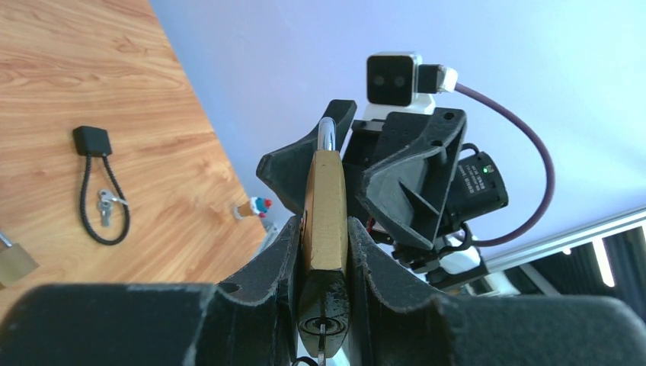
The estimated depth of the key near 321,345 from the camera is 4.0 inches.
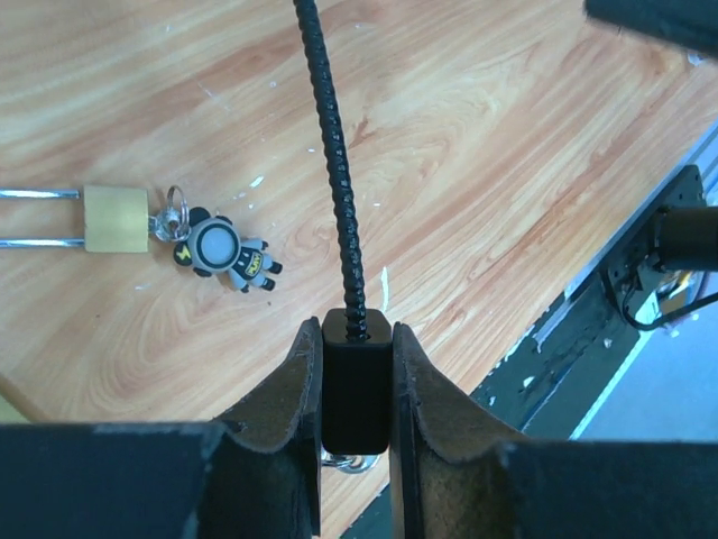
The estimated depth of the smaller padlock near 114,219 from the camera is 8.5 inches.
